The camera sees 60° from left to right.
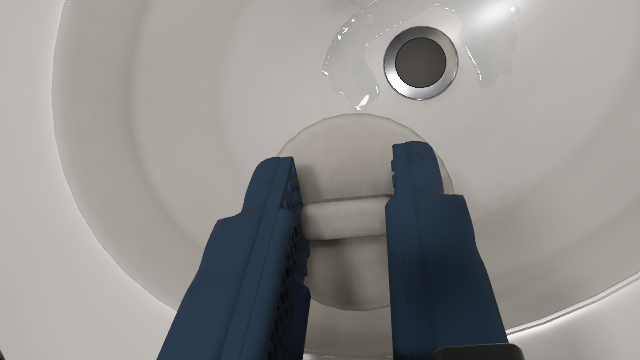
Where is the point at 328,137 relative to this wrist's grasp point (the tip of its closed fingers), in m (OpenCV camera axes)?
(-0.006, -0.017, 0.012)

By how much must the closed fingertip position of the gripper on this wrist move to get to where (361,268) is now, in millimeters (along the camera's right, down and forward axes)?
(4, 23, 12)

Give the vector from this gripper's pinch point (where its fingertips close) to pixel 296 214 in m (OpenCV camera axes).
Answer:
(-0.014, 0.005, -0.012)

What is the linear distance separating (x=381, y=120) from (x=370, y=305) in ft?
0.181

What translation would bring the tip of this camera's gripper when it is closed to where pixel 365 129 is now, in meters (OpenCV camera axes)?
(0.005, -0.019, 0.011)

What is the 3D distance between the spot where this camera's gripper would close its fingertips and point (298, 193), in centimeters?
1.4

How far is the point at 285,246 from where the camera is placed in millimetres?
114

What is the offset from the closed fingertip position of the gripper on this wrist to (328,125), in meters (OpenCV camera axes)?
(-0.006, -0.020, 0.012)

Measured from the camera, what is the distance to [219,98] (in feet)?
1.021

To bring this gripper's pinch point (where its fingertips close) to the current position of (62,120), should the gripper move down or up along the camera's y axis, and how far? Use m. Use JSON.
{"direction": "up", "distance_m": 0.029}

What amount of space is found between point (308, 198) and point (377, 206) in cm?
3.1

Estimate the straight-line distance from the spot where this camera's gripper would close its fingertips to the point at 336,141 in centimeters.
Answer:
2.0

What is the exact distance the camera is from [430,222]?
108 mm

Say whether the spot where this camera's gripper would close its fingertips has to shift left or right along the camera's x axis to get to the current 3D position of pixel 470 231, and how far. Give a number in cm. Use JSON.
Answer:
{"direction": "right", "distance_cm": 2.0}

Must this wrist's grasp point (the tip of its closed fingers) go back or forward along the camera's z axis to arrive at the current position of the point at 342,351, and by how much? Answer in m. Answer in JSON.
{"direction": "forward", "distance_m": 0.066}

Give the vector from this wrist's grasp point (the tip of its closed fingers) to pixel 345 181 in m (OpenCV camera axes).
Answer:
(0.000, -0.003, 0.012)

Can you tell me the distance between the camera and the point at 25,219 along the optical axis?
23.4cm

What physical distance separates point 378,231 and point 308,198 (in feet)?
0.105

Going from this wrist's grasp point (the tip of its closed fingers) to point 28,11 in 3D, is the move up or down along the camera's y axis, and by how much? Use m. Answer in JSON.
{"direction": "up", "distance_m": 0.075}

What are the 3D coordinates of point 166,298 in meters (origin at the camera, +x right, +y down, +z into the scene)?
(-0.064, 0.049, 0.229)
